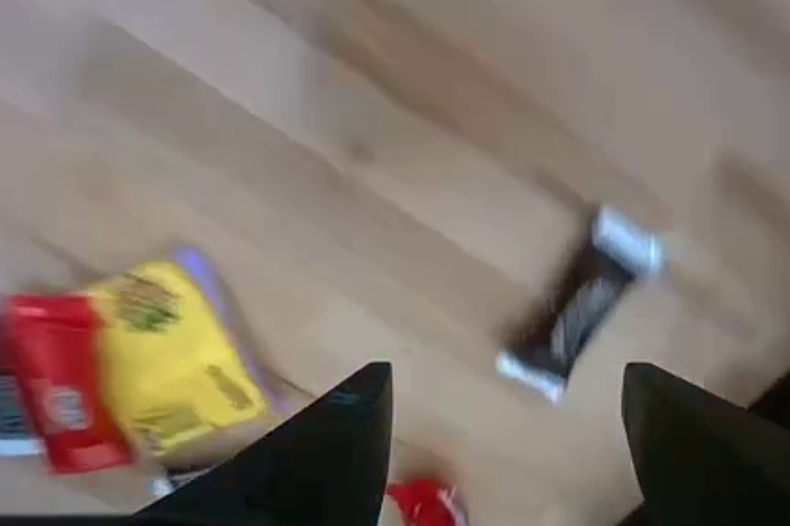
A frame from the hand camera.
Scanning the photo from left to right, which object comes up first: the yellow packet seen at [182, 391] or the red candy bar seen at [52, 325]? the red candy bar
Which way, rightward or leftward in the camera's view, must the yellow packet seen at [182, 391] be slid to knock into the red candy bar? leftward
